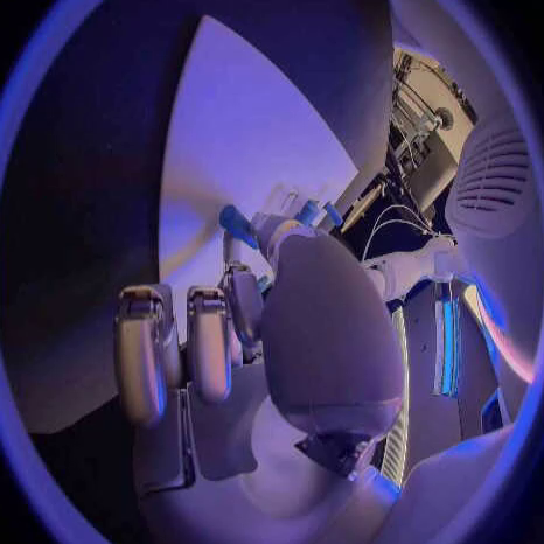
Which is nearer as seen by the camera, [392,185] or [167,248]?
[167,248]

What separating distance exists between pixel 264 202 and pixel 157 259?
10.8cm

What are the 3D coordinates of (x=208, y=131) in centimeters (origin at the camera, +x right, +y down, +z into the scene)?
(-3.3, -5.9, 6.5)

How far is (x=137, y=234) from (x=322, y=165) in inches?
8.00

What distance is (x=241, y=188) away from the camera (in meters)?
0.115

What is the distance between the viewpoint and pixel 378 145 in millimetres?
284

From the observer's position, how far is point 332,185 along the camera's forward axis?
9.93 inches

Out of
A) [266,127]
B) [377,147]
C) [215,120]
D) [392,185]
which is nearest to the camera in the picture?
[215,120]

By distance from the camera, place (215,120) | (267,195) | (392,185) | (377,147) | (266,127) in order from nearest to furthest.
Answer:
1. (215,120)
2. (266,127)
3. (267,195)
4. (377,147)
5. (392,185)

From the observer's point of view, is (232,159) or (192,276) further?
(192,276)

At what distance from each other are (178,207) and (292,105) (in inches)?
3.77

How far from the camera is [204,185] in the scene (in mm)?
89

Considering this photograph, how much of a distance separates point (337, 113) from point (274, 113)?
0.087 meters

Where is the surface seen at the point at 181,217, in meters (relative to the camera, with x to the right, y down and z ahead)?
(-0.061, -0.029, 0.093)

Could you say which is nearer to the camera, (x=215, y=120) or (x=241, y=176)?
(x=215, y=120)

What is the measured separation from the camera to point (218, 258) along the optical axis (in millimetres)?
167

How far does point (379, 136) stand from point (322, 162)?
0.738ft

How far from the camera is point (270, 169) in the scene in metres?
0.123

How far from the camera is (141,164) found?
0.169 feet

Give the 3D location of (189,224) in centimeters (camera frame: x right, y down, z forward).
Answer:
(-6.0, -2.8, 10.2)

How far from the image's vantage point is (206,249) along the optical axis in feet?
0.453

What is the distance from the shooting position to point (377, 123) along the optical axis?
7.49 inches

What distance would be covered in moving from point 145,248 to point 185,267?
4.9cm
